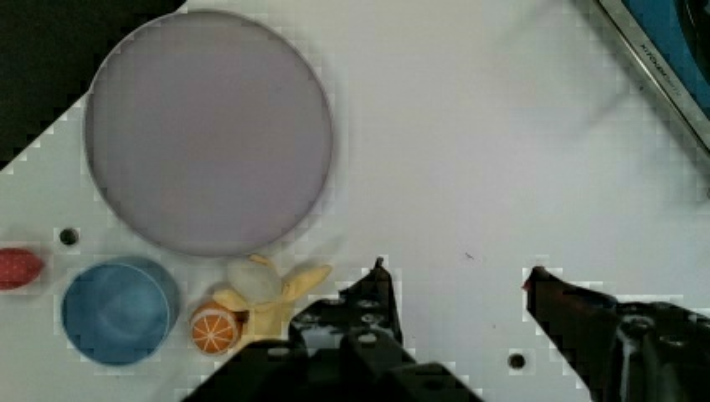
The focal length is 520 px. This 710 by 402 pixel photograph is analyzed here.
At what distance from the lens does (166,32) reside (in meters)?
0.495

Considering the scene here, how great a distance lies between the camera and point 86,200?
53.4 cm

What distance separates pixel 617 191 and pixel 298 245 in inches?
12.99

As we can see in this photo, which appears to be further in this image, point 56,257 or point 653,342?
point 56,257

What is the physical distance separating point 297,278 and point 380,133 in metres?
0.172

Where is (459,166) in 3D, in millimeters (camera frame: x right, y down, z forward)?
(100, -30, 533)

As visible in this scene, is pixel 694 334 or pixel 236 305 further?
pixel 236 305

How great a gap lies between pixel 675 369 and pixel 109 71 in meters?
0.525

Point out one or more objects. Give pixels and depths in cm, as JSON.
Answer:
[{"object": "plate", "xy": [208, 129], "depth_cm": 52.9}]

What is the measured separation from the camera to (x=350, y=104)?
537 mm

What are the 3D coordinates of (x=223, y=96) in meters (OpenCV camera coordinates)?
(-0.142, -0.101, 0.527)

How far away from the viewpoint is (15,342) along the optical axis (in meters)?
0.529

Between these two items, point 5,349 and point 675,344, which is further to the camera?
point 5,349

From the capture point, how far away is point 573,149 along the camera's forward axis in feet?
1.747

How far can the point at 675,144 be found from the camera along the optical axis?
1.743ft

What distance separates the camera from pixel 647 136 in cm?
53.2

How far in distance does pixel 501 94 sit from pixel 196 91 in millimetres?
311

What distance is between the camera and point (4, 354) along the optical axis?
1.734ft
